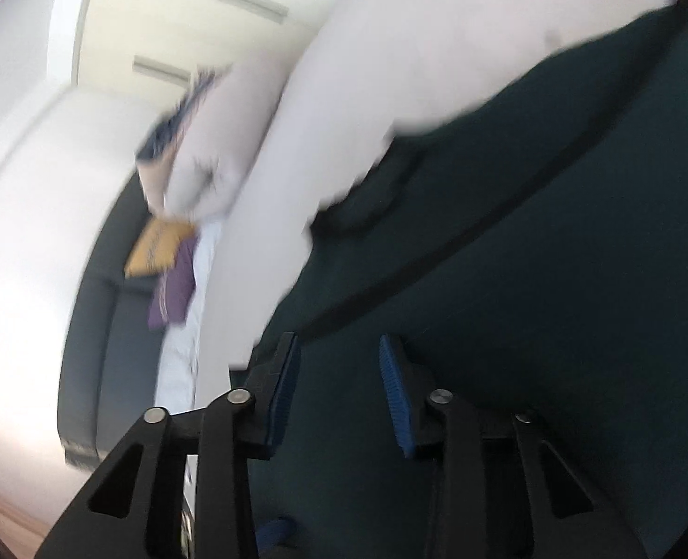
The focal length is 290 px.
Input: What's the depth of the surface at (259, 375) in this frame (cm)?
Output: 9.3 cm
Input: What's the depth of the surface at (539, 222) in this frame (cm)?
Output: 9.0 cm
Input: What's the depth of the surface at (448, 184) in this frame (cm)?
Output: 13.5 cm
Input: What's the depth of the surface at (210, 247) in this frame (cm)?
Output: 109.5 cm
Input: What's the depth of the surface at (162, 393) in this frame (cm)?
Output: 87.5 cm
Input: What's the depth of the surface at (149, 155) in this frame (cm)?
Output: 82.3 cm
